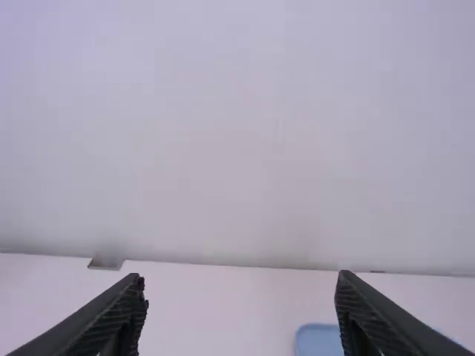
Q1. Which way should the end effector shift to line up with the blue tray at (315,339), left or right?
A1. From what I can see, right.

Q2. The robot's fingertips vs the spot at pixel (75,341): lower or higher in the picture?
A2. In the picture, the robot's fingertips appear higher than the spot at pixel (75,341).

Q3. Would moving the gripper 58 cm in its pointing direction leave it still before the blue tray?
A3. No

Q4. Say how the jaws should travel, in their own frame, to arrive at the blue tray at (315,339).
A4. Move 12.2 cm to the right, 35.8 cm down and 23.7 cm forward.

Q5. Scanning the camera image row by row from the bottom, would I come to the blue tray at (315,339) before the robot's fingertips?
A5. Yes.

